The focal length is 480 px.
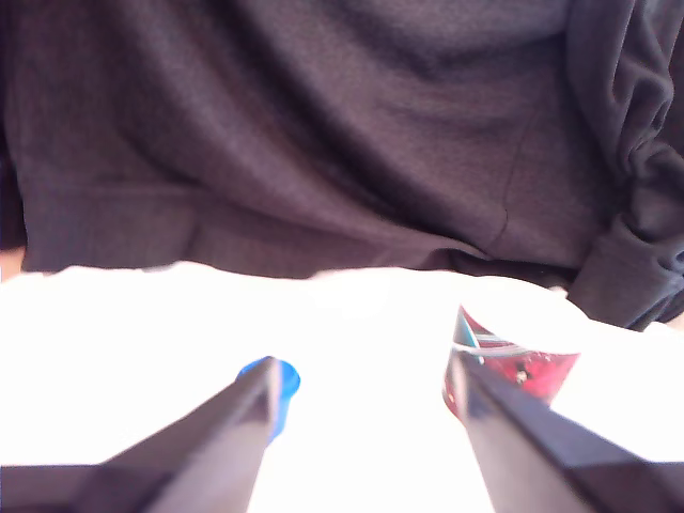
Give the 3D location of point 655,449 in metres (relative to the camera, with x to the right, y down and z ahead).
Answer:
(0.217, 0.137, 0.339)

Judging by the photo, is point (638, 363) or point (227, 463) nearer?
point (227, 463)

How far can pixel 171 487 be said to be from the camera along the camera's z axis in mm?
76

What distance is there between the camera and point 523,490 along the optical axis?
91 millimetres

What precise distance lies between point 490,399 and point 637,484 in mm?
45

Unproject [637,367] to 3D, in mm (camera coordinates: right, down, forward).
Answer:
(257, 99, 428)

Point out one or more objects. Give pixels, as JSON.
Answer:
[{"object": "blue coffee capsule", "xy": [286, 388]}, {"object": "red coffee cup", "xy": [524, 364]}]

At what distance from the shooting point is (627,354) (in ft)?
1.46

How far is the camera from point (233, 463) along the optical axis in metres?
0.10

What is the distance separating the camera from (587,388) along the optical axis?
0.39m

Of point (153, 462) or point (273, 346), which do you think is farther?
point (273, 346)

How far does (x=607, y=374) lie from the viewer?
1.344 feet

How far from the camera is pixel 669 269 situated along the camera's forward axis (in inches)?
17.63

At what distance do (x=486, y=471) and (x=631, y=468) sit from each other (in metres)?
0.05

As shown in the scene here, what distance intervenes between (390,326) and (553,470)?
0.34 meters

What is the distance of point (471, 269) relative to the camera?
0.51m
